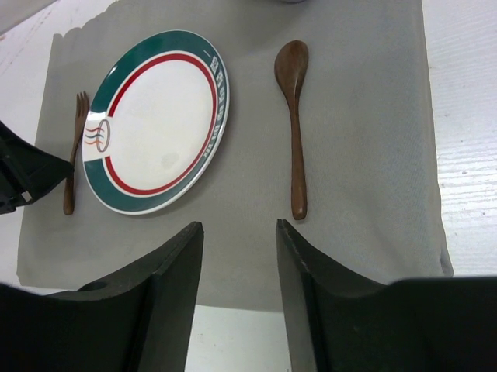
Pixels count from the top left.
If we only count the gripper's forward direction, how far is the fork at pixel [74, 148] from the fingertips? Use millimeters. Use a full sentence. The fork at pixel [74, 148] lies ahead of the gripper tips, along the gripper axis, by 210mm.
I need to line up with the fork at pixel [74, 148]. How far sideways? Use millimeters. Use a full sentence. In the left-right direction, the fork at pixel [74, 148] is displaced from the claw by 218mm left.
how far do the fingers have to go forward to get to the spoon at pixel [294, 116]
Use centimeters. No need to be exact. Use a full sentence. To be level with the spoon at pixel [294, 116], the gripper must still advance 12cm.
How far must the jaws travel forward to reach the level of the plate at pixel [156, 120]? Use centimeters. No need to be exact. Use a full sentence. The forward offset of the plate at pixel [156, 120] from the gripper's fingertips along the tool axis is 19cm.
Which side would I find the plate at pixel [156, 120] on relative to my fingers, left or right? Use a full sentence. The plate at pixel [156, 120] lies to the gripper's left.
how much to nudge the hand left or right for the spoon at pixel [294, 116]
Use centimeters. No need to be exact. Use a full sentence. Measured left/right from the fingertips, the spoon at pixel [294, 116] sits 4cm right.
